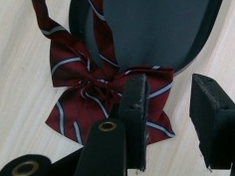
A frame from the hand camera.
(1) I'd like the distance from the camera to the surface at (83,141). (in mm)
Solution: 250 millimeters
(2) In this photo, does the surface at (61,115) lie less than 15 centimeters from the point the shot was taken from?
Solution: no
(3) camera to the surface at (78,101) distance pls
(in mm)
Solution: 254 millimeters
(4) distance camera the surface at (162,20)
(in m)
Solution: 0.241 meters
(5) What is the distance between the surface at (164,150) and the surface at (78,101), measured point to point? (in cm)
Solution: 11.0 centimeters
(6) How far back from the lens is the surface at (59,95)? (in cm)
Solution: 26.8 centimeters
